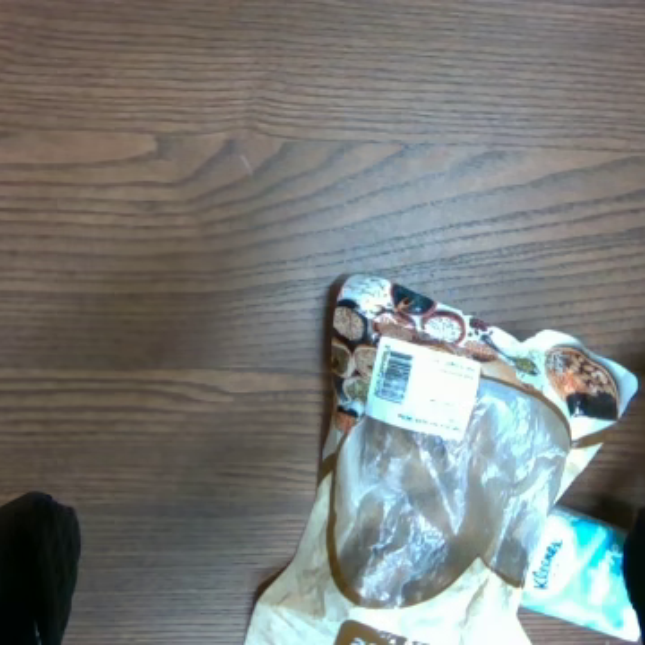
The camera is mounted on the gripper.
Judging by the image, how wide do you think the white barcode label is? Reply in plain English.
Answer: The white barcode label is approximately 0.048 m in width.
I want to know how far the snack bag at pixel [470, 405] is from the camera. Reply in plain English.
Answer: The range from the camera to the snack bag at pixel [470, 405] is 0.270 m.
